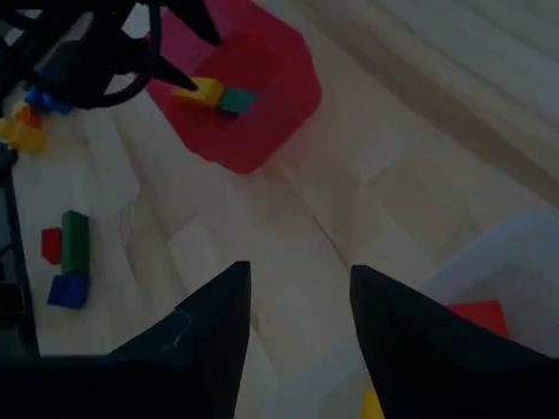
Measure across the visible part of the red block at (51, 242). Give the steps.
Real size ~ 3.9 cm
Endpoints: (51, 228), (51, 263)
Apparent size = 263 - 228 = 35 px
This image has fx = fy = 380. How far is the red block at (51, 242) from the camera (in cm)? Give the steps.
Depth = focal length * real size / apparent size = 380 * 3.9 / 35 = 42.3 cm
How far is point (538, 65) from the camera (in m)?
0.267
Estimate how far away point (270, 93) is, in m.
0.292
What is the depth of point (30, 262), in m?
0.475
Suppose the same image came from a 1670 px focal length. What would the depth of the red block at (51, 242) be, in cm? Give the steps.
Depth = focal length * real size / apparent size = 1670 * 3.9 / 35 = 186.1 cm
